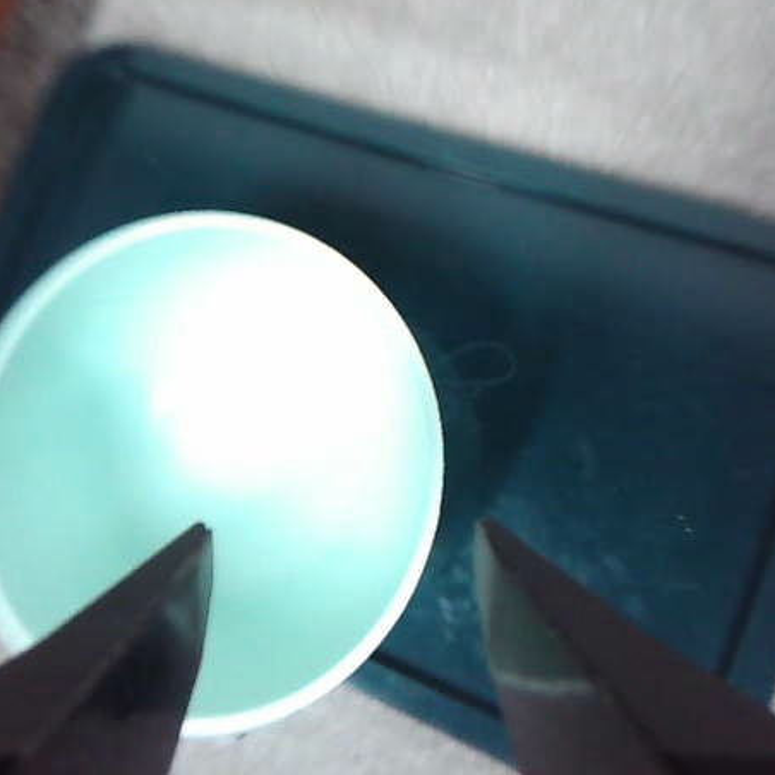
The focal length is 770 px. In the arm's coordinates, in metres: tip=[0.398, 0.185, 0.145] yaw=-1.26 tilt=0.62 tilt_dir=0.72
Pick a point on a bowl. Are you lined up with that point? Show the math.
Bowl: pixel (198, 468)
Spot straight below the gripper: (405, 538)
Error right in the image ≈ -0.074 m
Error up in the image ≈ 0.018 m
Image right, in the arm's axes = (cos(yaw), sin(yaw)) = (cos(-1.26), sin(-1.26)) = (0.306, -0.952)
Image up, in the arm's axes = (-sin(yaw), cos(yaw)) = (0.952, 0.306)
Move = error right × image right + error up × image up = -0.074 × (0.306, -0.952) + 0.018 × (0.952, 0.306) = (-0.006, 0.076) m
Target = tip + move = (0.398, 0.185) + (-0.006, 0.076) = (0.392, 0.261) m
Length of the move = √((-0.006)² + 0.076²) = 0.076 m
Lined up (within 0.02 m)? 0.076 ≥ 0.02, so no
